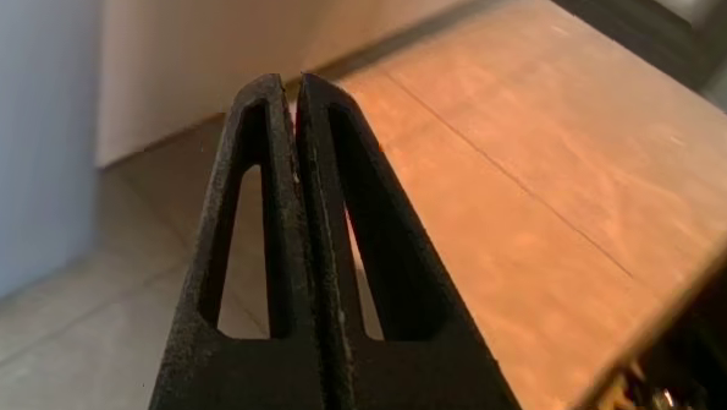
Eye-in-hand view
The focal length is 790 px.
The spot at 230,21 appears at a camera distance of one hundred ten centimetres.
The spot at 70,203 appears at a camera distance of one hundred one centimetres.
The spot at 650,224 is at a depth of one hundred fifty-seven centimetres.
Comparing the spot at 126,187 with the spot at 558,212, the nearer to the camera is the spot at 126,187.
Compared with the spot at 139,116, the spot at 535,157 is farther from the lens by forty-nine centimetres.
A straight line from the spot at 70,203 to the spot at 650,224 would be one hundred seven centimetres long.
